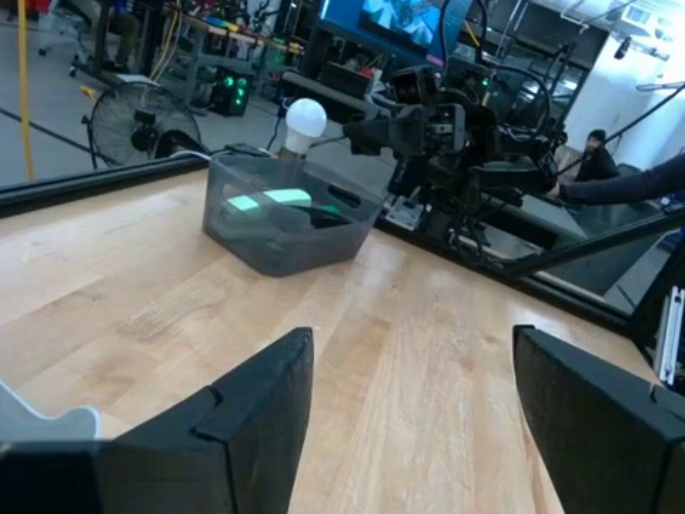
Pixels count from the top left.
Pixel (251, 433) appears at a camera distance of 7cm.
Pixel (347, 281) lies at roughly 54cm from the camera.
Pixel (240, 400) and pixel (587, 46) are 526cm apart.
